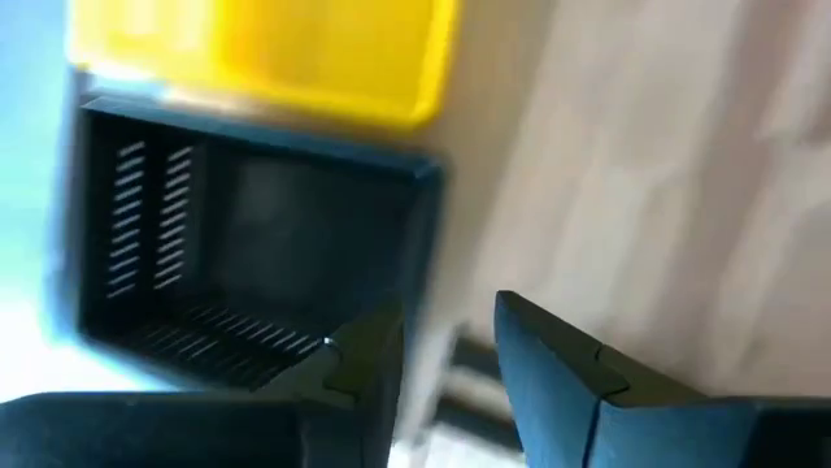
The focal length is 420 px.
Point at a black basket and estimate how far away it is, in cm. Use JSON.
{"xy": [255, 228], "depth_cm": 39.5}
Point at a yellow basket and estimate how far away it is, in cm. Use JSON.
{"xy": [344, 59], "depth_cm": 35.0}
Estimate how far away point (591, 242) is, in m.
0.328
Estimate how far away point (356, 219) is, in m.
0.370
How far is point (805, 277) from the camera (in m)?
0.297
